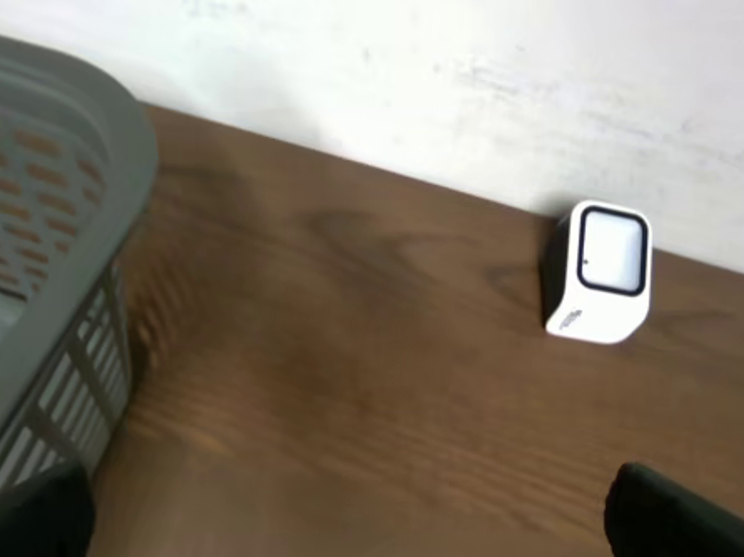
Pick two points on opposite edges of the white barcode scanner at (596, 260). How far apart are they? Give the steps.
Physical size ≈ 14.3 cm
Opposite edges: (596, 200), (596, 342)
Size in the image = 342 − 200 = 142 px
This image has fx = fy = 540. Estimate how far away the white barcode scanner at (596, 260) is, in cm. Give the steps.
Distance from the camera = focal length × physical size ÷ size in the image = 540 × 14.3 ÷ 142 = 54.4 cm
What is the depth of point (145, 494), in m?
0.426
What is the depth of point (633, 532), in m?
0.089
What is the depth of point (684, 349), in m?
0.580
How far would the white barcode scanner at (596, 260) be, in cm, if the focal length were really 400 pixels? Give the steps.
Distance from the camera = focal length × physical size ÷ size in the image = 400 × 14.3 ÷ 142 = 40.3 cm
